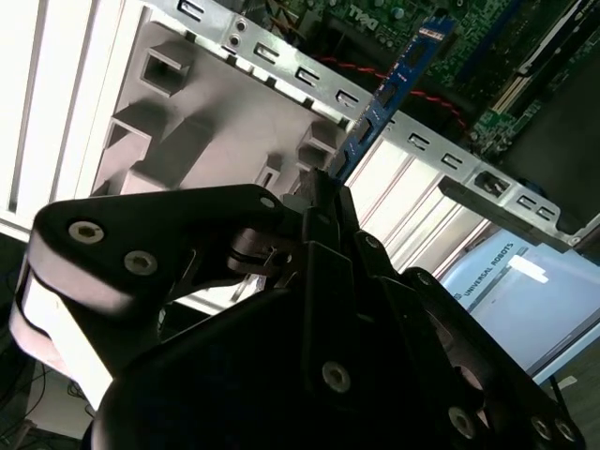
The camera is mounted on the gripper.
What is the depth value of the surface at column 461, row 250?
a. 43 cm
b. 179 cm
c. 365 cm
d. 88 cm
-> a
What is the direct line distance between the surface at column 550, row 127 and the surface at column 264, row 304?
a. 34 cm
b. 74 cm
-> a
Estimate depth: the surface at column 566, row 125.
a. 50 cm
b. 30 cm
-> b
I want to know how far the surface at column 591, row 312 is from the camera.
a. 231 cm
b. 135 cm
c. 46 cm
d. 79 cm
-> c
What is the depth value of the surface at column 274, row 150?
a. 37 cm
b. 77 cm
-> a
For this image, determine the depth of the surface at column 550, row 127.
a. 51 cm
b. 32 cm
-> b
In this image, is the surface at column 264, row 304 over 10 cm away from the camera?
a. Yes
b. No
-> b
